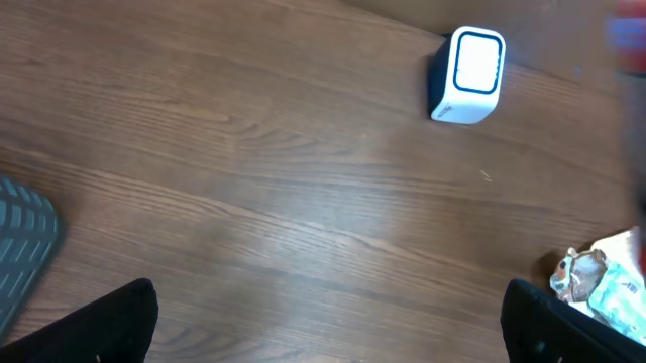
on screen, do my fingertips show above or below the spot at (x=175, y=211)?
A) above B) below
B)
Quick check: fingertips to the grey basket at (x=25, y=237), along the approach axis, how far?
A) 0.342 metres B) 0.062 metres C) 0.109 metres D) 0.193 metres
D)
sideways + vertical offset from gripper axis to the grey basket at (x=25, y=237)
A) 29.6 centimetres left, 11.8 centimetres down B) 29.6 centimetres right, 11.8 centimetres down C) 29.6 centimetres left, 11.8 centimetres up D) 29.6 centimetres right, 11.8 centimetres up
A)
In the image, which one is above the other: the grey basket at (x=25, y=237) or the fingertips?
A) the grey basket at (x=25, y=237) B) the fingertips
A)
